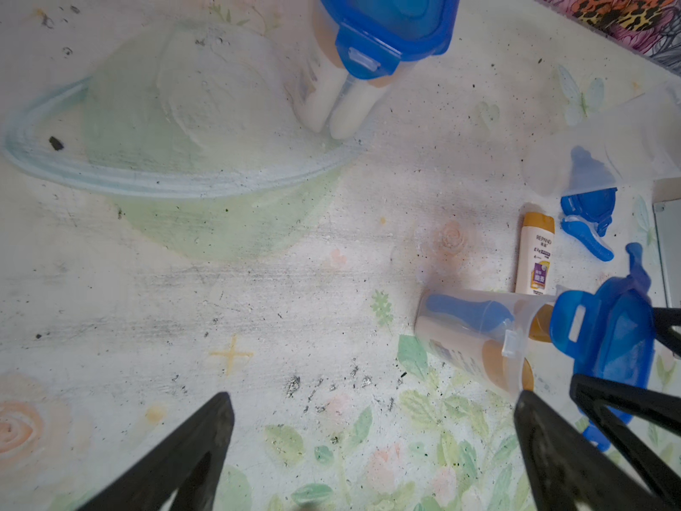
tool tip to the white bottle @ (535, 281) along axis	22.3 cm.
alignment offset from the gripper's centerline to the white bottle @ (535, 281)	18.7 cm right, 9.8 cm down.
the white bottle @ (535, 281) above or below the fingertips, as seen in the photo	Above.
